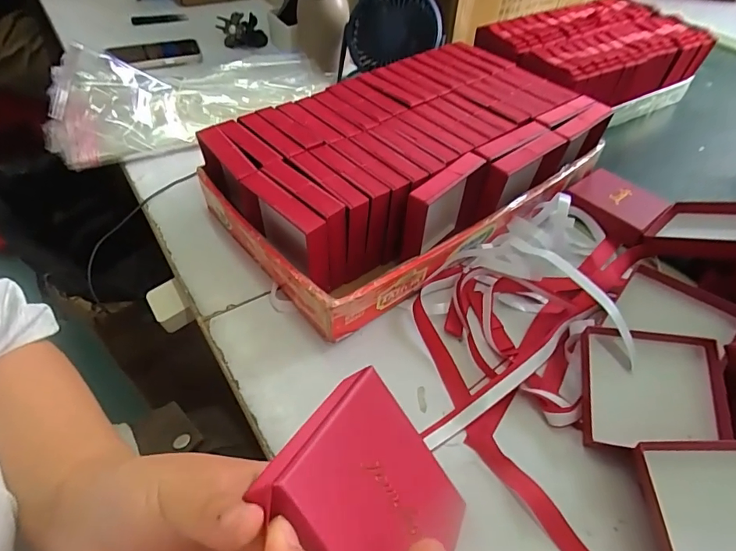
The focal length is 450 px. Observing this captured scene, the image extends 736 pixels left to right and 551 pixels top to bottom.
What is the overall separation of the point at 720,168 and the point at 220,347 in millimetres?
736

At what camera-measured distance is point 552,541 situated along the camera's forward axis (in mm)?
299

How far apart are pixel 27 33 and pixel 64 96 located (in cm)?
96.5

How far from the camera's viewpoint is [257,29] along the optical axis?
0.807 m

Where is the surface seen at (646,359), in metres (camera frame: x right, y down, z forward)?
(0.225, 0.068, 0.371)

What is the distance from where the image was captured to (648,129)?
2.405 ft

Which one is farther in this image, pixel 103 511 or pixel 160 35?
pixel 160 35

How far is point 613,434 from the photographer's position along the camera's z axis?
329 mm

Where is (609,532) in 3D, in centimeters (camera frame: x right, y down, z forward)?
(16.2, 17.3, 30.5)

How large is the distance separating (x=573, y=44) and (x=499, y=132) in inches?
11.73

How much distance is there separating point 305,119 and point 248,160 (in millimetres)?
88

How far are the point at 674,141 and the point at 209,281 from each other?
71.1 cm

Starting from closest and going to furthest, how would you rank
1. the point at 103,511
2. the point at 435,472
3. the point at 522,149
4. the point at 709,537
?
the point at 103,511 → the point at 435,472 → the point at 709,537 → the point at 522,149

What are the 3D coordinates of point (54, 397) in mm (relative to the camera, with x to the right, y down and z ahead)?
(-193, 75, 270)

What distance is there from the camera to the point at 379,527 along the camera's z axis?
17.9 centimetres

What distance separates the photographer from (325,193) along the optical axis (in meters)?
0.376

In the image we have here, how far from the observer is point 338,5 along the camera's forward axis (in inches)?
27.02

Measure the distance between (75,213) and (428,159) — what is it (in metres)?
0.906

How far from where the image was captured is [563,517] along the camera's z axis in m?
0.311

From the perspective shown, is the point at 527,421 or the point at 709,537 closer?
the point at 709,537

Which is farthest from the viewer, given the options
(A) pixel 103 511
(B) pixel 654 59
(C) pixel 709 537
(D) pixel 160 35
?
(D) pixel 160 35

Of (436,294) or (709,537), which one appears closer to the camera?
(709,537)

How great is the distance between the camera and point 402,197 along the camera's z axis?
0.401m
